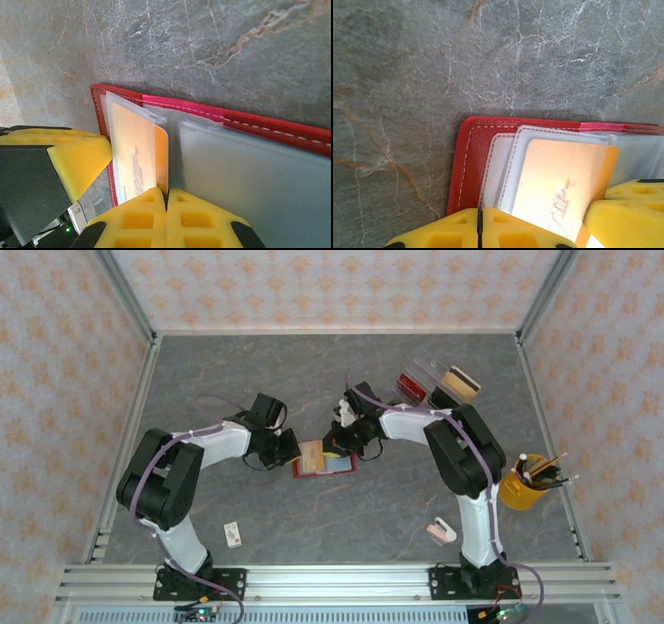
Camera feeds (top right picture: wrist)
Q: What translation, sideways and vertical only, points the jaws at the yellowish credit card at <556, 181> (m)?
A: Right: 0.04 m, then up: 0.01 m
